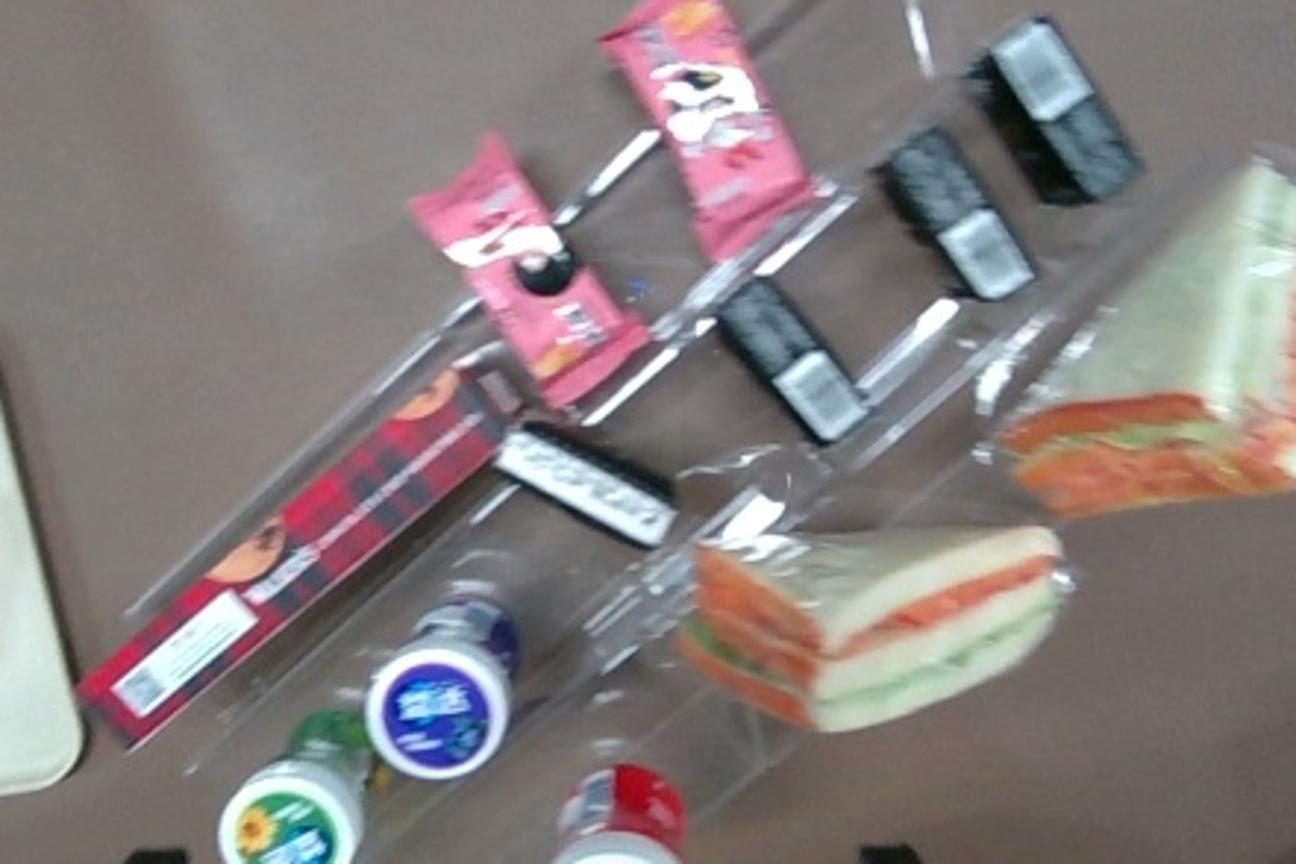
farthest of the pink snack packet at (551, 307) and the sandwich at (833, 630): pink snack packet
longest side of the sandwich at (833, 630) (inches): 5.7
